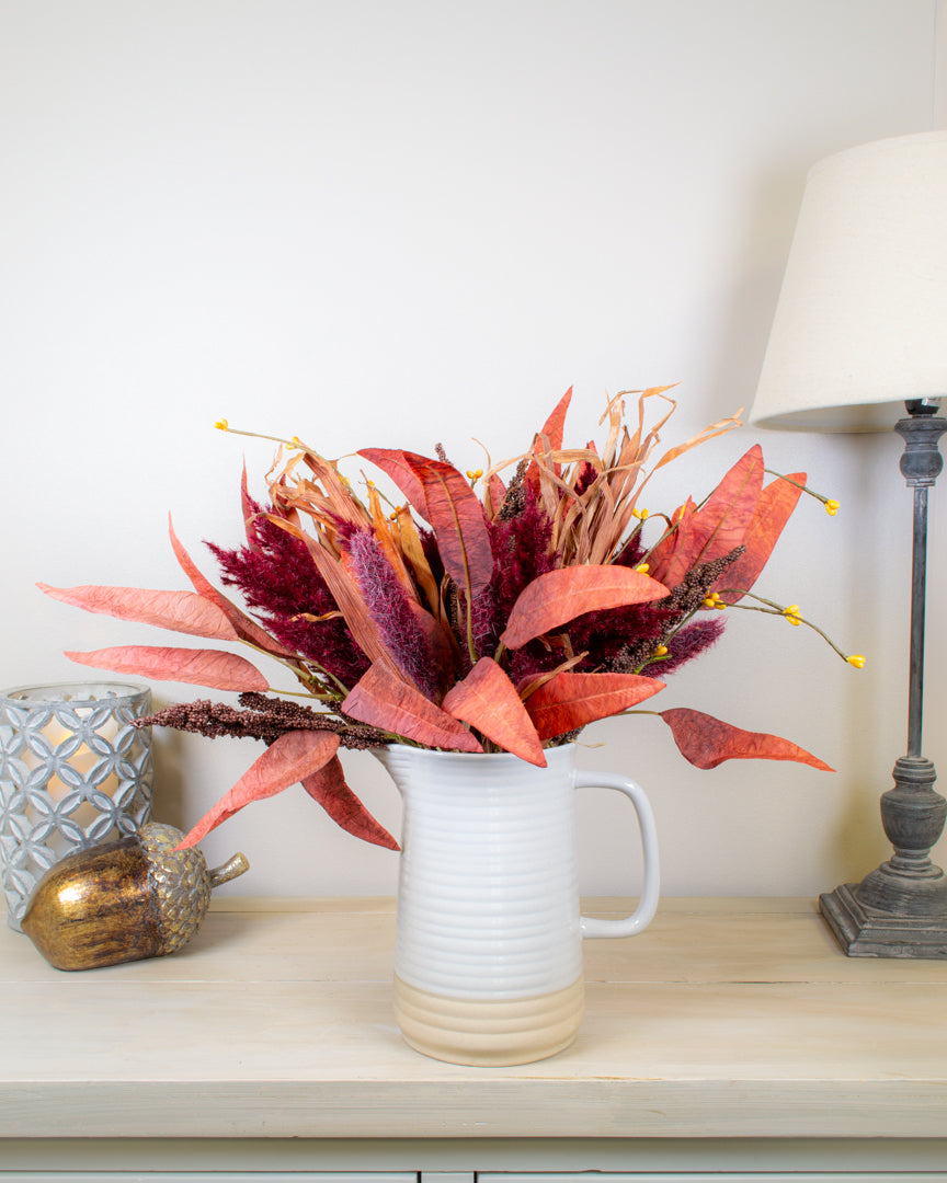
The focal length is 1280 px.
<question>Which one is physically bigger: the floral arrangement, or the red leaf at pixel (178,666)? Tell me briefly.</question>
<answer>The floral arrangement, by longest dimension.</answer>
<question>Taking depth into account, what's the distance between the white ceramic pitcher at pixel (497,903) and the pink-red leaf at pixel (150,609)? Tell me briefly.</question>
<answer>Straight line: 29.1cm.</answer>
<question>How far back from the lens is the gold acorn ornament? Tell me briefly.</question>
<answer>It's roughly 96.6cm from the lens.</answer>
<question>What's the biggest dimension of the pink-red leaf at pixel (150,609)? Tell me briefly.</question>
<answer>That's around 13.1cm.</answer>
